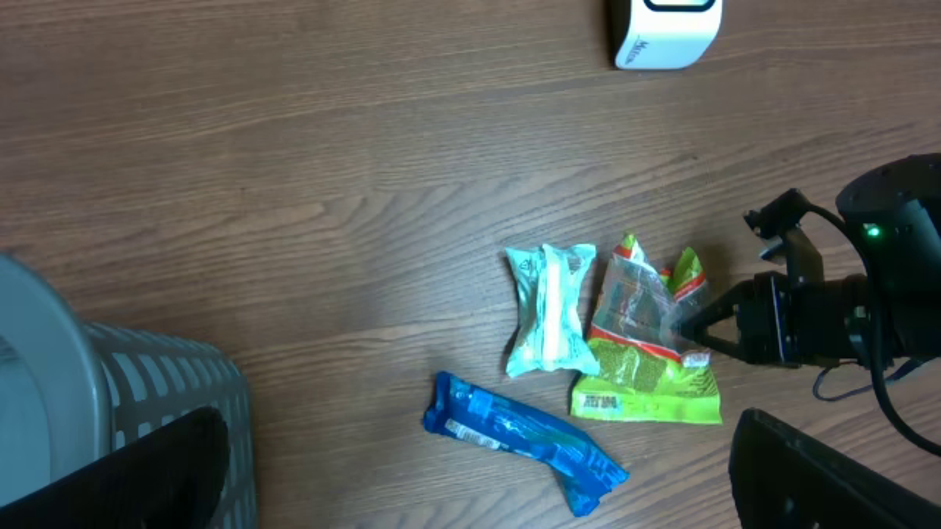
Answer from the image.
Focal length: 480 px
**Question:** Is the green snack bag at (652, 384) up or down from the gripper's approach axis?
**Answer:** down

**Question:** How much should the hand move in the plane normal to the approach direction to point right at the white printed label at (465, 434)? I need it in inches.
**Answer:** left 0.2 in, down 9.2 in

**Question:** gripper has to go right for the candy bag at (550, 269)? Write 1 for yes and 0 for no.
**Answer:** 1

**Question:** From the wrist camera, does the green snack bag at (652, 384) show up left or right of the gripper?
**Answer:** right

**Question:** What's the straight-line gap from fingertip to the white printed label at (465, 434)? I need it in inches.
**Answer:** 12.8 in

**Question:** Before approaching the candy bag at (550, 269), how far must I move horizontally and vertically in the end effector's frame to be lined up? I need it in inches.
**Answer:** right 2.6 in, down 4.4 in

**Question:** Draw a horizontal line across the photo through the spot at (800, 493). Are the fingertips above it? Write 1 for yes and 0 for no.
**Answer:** 1

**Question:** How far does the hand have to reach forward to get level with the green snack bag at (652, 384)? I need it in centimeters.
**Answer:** 27.3 cm

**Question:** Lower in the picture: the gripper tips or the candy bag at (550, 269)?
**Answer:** the gripper tips

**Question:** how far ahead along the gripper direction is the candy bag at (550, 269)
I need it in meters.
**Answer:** 0.297 m

